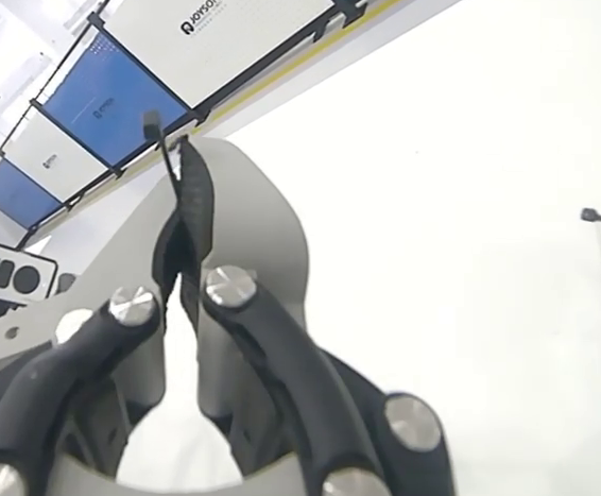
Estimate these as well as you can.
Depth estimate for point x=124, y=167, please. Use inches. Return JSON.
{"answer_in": 149.0}
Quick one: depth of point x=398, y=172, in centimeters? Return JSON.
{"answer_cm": 40.8}
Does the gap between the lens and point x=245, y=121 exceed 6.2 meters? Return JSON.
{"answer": false}
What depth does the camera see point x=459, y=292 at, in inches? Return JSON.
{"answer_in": 12.0}
